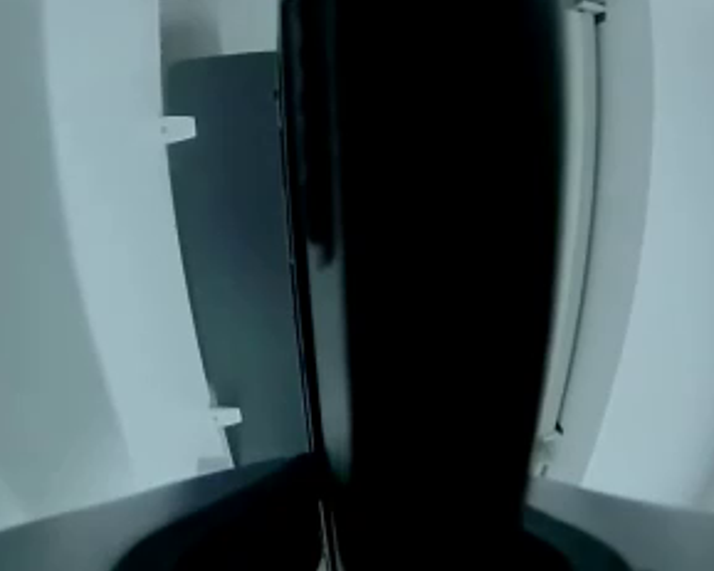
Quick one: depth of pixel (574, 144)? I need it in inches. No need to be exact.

34 in.

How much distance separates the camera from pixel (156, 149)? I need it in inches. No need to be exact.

20 in.

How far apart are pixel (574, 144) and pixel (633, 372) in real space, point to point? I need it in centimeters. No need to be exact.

66 cm.

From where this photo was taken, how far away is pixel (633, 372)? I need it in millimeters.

912 mm.

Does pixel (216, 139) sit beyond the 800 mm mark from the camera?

No.

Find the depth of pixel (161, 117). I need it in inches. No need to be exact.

20 in.

